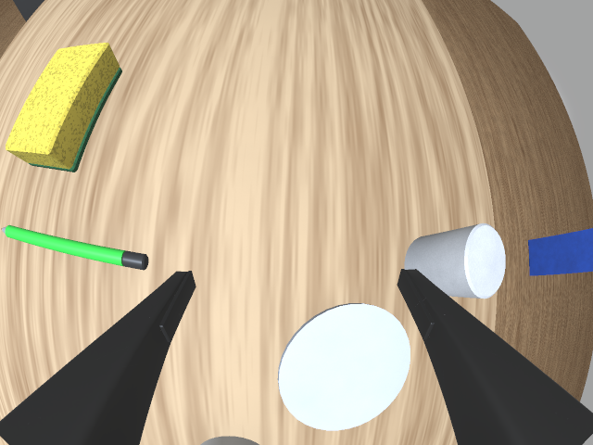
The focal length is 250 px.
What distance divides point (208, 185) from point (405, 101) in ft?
0.588

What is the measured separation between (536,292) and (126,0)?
217.3 cm

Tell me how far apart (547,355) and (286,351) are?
2425 millimetres

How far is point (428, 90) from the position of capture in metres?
0.206

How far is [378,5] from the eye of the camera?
0.225 meters

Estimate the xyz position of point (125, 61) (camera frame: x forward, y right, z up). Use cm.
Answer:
(14.9, -14.3, 13.5)

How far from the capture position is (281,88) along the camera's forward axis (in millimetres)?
170

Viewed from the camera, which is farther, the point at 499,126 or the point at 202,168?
the point at 499,126

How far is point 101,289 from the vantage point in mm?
122

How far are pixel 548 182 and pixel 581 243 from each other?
0.944m

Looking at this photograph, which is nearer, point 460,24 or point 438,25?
point 438,25

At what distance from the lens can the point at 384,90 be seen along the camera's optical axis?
19.2 centimetres

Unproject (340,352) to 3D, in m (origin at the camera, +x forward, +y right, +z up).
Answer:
(0.142, 0.027, -0.081)

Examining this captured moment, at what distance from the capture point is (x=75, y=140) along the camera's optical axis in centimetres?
11.8

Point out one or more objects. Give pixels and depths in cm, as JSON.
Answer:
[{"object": "cylinder", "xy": [460, 260], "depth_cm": 11.3}, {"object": "sponge", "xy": [64, 107], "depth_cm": 10.0}, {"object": "coaster", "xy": [344, 366], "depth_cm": 14.1}, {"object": "pen", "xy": [79, 248], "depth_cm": 11.4}]

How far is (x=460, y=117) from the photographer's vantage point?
0.691 ft

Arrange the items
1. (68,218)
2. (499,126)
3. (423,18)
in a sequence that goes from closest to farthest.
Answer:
(68,218) < (423,18) < (499,126)

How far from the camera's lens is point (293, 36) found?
0.184 meters
